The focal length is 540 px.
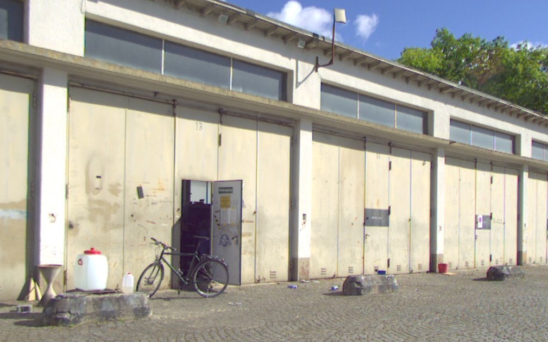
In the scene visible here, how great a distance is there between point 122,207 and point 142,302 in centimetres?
183

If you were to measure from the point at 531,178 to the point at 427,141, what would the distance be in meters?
7.37

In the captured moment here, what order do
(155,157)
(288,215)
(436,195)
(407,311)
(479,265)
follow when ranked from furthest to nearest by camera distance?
1. (479,265)
2. (436,195)
3. (288,215)
4. (155,157)
5. (407,311)

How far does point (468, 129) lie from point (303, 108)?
8306 millimetres

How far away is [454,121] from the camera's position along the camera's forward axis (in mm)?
17953

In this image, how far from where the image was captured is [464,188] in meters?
18.1

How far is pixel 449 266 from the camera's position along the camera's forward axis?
1722 centimetres

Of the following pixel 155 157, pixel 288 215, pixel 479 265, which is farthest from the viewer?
pixel 479 265

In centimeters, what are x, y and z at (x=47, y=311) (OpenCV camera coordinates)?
(-287, 171, 655)

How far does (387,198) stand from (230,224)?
6.02m

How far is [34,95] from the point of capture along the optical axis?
8.83 metres

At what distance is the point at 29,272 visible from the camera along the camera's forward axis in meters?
8.52

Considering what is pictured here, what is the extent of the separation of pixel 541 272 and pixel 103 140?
47.0ft

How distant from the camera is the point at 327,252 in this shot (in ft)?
44.1

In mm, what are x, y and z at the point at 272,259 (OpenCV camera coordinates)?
(-41, 1954, 12181)

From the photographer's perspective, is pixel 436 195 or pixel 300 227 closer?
pixel 300 227

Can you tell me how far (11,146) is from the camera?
28.0 ft

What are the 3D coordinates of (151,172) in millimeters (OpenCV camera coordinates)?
(-2342, 31, 10220)

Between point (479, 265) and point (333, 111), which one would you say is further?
point (479, 265)

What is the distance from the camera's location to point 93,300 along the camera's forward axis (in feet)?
22.4

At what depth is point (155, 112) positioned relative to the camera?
34.1ft

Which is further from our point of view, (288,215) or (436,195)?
(436,195)

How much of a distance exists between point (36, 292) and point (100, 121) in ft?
10.1
